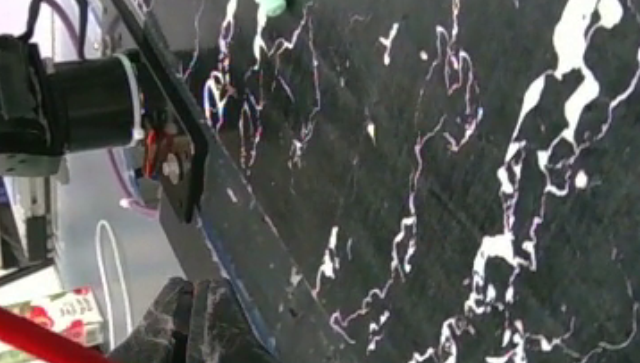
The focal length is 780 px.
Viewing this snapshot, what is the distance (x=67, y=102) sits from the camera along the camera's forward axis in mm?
485

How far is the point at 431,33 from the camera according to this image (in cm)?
25.4

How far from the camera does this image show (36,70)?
0.48 metres

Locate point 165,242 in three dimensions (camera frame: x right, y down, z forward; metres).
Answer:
(-0.113, 0.044, 0.554)

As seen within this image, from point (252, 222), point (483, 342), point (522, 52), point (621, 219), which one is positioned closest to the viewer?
point (621, 219)

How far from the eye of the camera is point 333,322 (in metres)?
0.34

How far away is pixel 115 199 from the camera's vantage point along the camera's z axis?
2.201 ft

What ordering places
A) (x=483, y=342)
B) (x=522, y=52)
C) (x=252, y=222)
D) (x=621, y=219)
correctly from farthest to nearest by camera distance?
(x=252, y=222)
(x=483, y=342)
(x=522, y=52)
(x=621, y=219)

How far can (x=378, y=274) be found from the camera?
12.01 inches

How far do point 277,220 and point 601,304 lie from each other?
0.19 m

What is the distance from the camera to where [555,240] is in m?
0.22

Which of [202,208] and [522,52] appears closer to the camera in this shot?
[522,52]

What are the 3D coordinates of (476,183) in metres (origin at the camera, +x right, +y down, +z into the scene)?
(0.047, 0.001, 0.245)

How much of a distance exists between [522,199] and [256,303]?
0.23 metres

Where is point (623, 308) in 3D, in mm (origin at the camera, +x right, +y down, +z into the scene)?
(76, 32, 204)

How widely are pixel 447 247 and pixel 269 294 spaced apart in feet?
0.54

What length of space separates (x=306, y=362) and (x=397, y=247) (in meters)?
0.12

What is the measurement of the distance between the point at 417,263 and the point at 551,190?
2.83 inches

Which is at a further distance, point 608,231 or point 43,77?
point 43,77

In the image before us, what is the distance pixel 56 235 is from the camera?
1.02 m

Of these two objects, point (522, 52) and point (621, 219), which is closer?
point (621, 219)

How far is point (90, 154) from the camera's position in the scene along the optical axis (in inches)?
28.93

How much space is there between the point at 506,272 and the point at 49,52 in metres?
0.64
